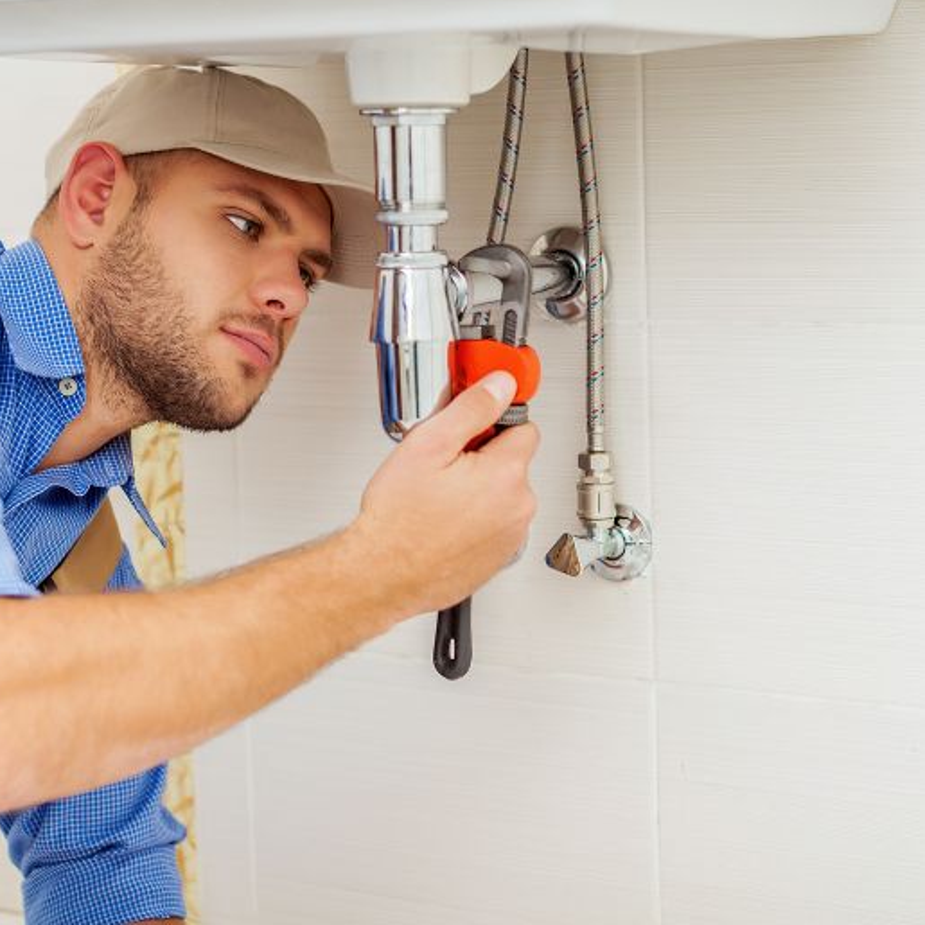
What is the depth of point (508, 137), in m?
1.105
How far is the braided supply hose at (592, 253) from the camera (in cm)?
110.9
